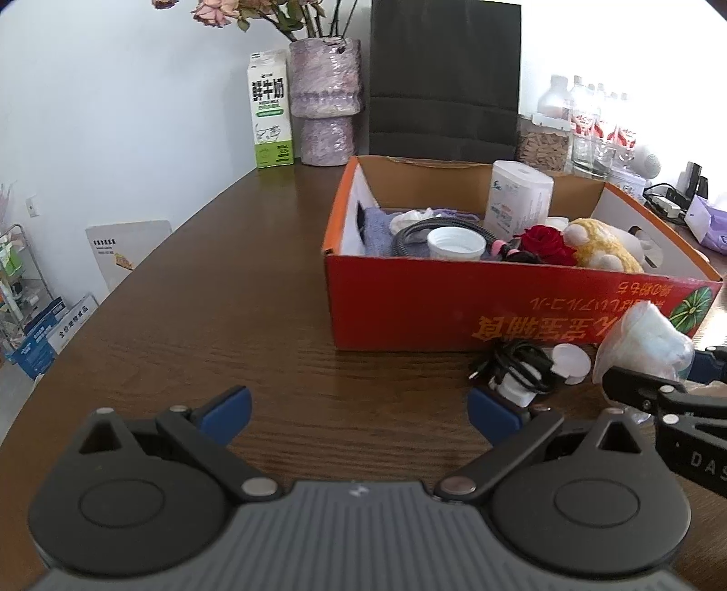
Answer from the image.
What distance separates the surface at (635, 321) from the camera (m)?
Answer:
0.138
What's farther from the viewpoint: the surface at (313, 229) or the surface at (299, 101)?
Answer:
surface at (299, 101)
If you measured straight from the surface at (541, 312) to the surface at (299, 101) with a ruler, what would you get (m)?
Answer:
0.528
